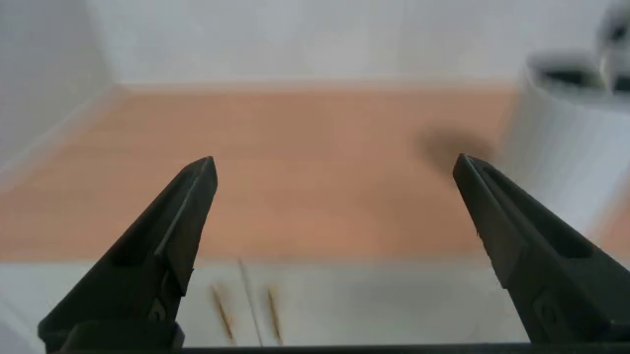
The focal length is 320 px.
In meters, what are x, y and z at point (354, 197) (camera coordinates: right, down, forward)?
(0.060, 0.031, 0.486)

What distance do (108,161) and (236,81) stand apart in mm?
401

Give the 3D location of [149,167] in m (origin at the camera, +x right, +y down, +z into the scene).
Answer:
(-0.285, -0.016, 0.549)

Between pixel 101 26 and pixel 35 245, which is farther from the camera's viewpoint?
pixel 101 26

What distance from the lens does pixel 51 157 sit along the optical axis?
577 millimetres

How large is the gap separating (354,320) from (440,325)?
0.529ft

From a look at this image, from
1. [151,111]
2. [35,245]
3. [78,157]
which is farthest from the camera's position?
[151,111]

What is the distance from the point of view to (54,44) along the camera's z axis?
65.9 centimetres

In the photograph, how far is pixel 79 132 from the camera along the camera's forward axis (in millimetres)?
649

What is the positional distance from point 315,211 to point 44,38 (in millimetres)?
657

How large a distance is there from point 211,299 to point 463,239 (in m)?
0.374

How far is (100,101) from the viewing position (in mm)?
764

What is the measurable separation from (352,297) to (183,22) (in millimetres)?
735

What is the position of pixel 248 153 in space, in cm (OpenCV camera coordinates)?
(-11.9, -4.1, 57.9)

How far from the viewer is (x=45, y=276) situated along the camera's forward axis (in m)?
0.434

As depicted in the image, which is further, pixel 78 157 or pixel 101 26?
pixel 101 26

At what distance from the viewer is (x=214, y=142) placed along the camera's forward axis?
610 mm

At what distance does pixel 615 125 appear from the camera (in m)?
0.318

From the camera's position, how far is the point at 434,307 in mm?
514

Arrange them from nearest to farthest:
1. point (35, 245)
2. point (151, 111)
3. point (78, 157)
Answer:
1. point (35, 245)
2. point (78, 157)
3. point (151, 111)

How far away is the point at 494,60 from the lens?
84.0 cm

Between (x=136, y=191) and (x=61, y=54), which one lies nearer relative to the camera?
(x=136, y=191)

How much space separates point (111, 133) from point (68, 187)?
0.165 metres
